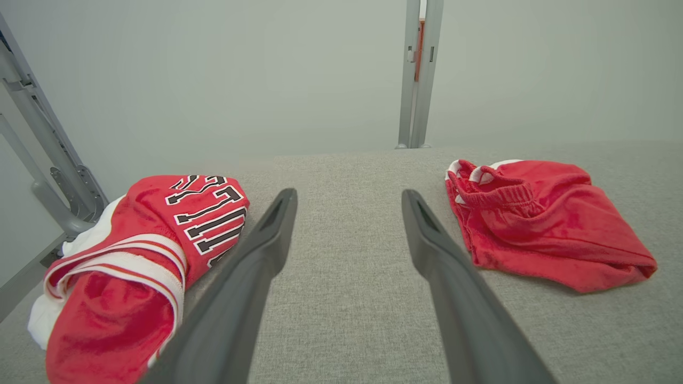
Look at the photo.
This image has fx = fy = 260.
range the lettered garment at (134, 266) to the point at (601, 360) = 35 cm
range the folded red garment at (539, 229) to the point at (141, 34) = 85 cm
range the point at (172, 201) to the point at (384, 214) = 22 cm
range the point at (493, 98) to the point at (169, 131) = 90 cm
farther of the lettered garment at (134, 266) and the point at (141, 34) = The point at (141, 34)
distance camera to the point at (601, 360) = 17 cm
farther from camera (the point at (493, 98) vs the folded red garment at (539, 229)) = The point at (493, 98)
nearer the camera, the point at (172, 201) or the point at (307, 86) = The point at (172, 201)
